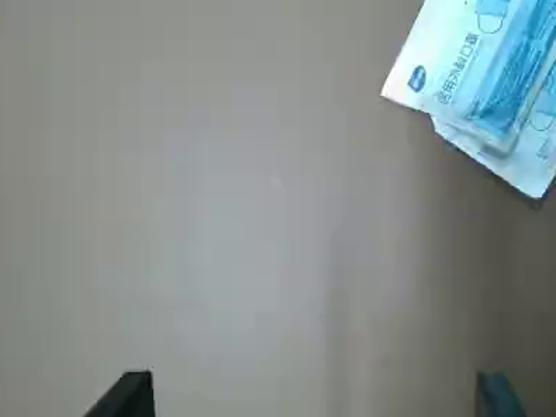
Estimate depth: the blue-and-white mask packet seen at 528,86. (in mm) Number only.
525
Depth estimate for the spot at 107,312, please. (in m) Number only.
0.655
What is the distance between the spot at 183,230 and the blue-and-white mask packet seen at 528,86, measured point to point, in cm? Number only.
39.9
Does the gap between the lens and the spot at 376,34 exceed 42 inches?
no
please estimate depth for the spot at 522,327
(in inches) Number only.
23.4
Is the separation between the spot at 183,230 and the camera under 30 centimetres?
no
